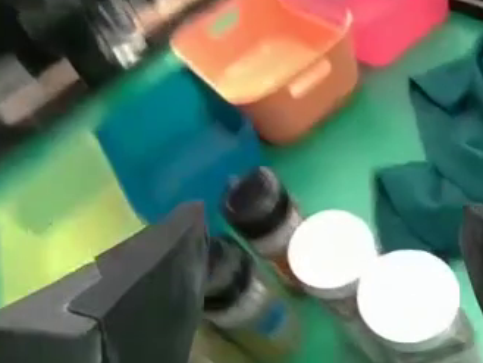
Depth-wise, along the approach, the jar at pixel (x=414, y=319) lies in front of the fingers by 72 mm.
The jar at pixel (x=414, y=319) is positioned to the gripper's right.
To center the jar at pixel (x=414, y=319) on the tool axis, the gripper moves 44 mm to the right and 91 mm down.
